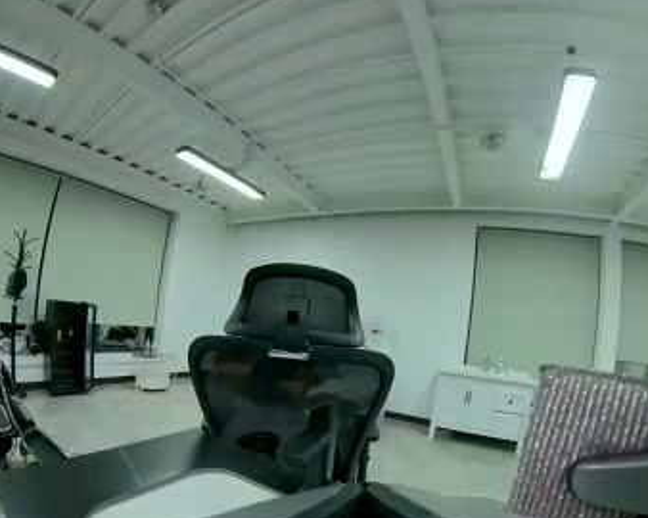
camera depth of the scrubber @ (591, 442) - 0.10 metres.
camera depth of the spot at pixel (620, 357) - 2.22 metres.
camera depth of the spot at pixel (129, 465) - 0.40 metres.
